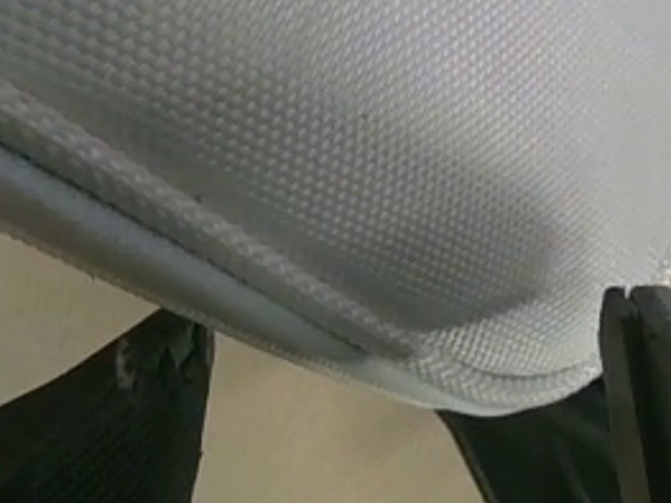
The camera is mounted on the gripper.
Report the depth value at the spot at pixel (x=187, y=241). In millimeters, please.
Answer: 117 millimeters
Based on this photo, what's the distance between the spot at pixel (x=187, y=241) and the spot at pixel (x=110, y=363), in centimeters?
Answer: 1.5 centimeters
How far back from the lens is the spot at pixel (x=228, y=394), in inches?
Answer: 10.5 inches
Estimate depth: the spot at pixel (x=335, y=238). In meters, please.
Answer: 0.129 meters
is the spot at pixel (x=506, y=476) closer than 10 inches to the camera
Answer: Yes
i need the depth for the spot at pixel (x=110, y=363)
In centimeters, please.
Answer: 12.0 centimeters
